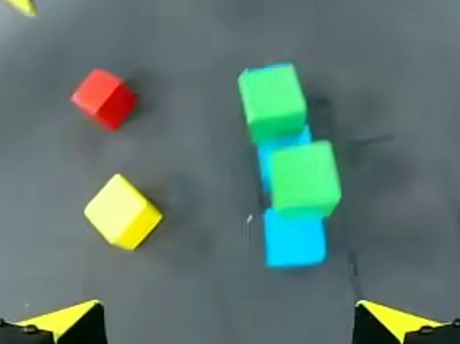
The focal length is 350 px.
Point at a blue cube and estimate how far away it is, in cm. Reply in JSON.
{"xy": [293, 242], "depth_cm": 17.5}
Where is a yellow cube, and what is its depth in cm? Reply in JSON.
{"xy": [121, 213], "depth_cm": 18.9}
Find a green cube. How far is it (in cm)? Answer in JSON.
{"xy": [272, 93], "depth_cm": 17.3}
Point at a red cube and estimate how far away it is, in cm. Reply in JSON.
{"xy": [103, 96], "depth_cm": 22.0}
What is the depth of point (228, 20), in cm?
26.7
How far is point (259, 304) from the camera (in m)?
0.20
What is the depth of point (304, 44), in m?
0.25
